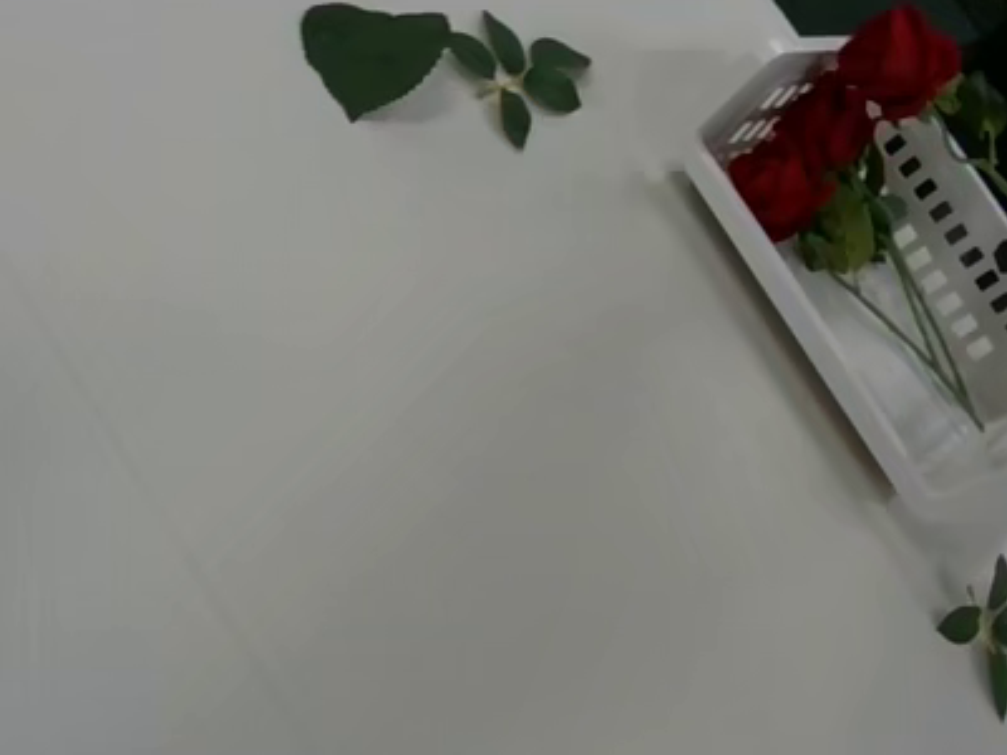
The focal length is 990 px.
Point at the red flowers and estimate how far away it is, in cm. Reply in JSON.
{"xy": [834, 124], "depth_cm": 75.5}
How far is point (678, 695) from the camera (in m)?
0.527
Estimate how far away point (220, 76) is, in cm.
53.3
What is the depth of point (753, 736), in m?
0.548
